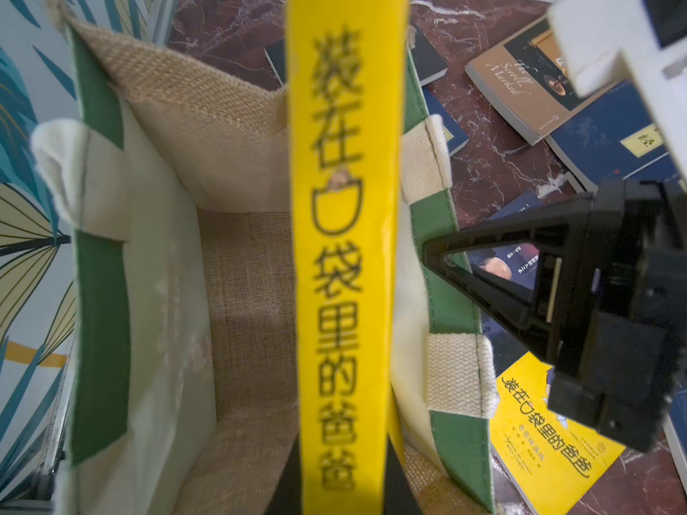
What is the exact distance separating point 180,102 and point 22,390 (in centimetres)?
39.1

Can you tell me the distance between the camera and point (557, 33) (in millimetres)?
96

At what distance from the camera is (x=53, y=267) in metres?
0.333

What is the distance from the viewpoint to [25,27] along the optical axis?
28.0 cm

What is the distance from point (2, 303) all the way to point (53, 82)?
0.742 feet

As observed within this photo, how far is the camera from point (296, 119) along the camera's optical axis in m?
0.041

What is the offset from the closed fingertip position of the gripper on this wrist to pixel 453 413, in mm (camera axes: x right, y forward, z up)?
(62, 68, -32)

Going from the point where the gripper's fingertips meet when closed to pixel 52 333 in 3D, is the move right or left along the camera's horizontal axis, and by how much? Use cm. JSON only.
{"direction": "left", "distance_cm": 34.6}

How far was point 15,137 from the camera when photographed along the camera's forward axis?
28.0cm

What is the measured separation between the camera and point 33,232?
30.7cm

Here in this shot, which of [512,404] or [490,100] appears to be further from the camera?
[490,100]

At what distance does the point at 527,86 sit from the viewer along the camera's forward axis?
1.344 feet

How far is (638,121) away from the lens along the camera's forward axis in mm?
414

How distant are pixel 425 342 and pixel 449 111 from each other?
0.357 m

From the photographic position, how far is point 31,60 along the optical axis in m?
0.290

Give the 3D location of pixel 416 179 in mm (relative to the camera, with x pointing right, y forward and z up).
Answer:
(43, 169, 43)

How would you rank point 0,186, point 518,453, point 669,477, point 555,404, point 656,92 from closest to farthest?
1. point 656,92
2. point 555,404
3. point 0,186
4. point 518,453
5. point 669,477

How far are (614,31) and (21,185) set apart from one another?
458 millimetres

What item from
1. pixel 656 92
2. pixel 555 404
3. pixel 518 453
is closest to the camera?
pixel 656 92

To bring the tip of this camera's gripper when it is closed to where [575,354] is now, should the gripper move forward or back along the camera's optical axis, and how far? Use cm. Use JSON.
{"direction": "forward", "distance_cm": 2.1}

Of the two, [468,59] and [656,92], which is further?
[468,59]

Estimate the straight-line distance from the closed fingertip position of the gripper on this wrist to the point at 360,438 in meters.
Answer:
0.048

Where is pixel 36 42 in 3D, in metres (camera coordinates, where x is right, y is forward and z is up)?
(-0.315, 0.292, 0.207)

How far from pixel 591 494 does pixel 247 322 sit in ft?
1.466

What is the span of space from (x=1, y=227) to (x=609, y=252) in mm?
463

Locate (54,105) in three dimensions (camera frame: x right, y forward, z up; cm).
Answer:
(-32.1, 31.7, 15.9)

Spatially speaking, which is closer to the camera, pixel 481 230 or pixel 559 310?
pixel 559 310
